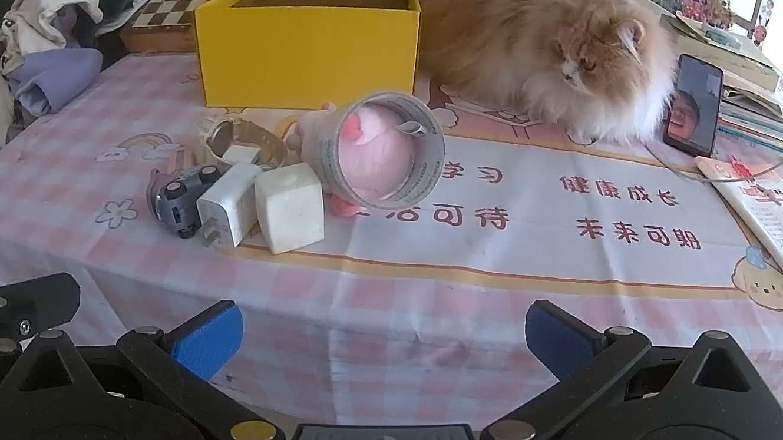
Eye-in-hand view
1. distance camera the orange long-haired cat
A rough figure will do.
0.45 meters, roughly.
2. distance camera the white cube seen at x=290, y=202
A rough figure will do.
Its depth is about 0.28 meters.
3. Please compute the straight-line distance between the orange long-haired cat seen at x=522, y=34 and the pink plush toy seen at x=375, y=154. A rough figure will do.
Just about 0.26 meters.
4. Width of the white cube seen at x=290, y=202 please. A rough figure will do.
That'd be about 0.04 meters.
